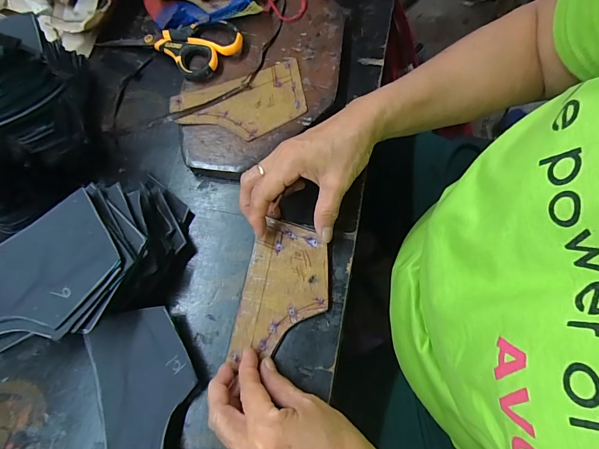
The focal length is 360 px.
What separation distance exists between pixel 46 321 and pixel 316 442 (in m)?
0.223

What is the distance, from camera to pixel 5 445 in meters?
0.313

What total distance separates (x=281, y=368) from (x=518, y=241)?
21.9cm

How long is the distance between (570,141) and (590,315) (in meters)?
0.098

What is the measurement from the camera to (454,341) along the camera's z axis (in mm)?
278

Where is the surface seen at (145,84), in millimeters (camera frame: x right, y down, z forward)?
(-190, -173, 439)

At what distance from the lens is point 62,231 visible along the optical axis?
0.290m

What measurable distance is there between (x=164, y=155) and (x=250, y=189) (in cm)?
13.3

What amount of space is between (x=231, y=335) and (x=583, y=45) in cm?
36.4

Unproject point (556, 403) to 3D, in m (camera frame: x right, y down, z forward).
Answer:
(0.133, 0.093, 0.184)

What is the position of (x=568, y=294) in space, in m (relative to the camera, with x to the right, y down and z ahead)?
(0.152, 0.039, 0.201)

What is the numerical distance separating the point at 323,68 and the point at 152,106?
20.7 centimetres

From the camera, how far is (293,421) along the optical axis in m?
0.249

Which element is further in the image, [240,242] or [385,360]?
[385,360]

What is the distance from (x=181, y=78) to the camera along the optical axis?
437 millimetres

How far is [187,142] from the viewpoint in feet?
1.265

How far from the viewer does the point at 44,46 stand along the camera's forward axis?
0.383m

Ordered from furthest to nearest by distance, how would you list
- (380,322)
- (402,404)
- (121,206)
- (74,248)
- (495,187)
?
(380,322) > (402,404) > (121,206) > (74,248) > (495,187)

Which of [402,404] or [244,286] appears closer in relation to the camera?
[244,286]

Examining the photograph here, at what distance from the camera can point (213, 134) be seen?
15.23 inches

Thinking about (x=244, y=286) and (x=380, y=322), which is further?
(x=380, y=322)

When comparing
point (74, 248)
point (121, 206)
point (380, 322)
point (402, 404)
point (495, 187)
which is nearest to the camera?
point (495, 187)

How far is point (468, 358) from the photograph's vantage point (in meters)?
0.257
